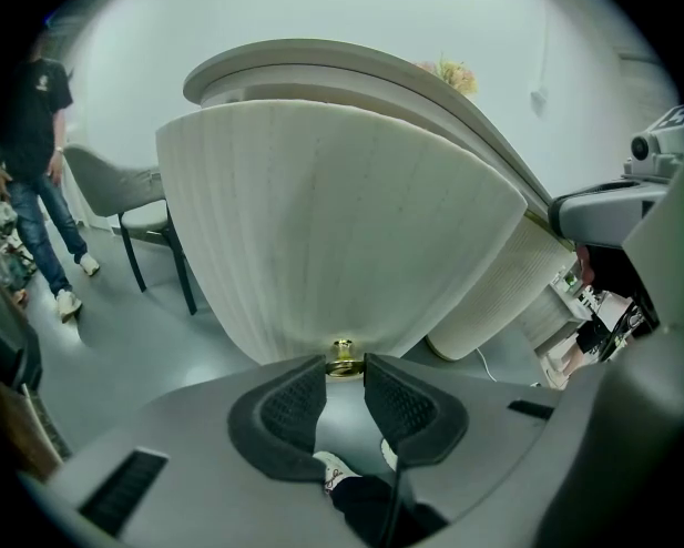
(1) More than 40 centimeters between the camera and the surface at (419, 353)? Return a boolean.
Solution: true
